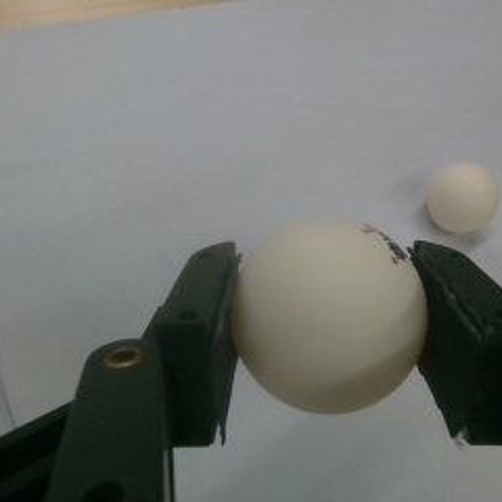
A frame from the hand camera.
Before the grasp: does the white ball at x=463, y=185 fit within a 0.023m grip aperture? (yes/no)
No.
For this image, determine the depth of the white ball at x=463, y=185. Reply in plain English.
Looking through the camera, the white ball at x=463, y=185 is about 236mm away.
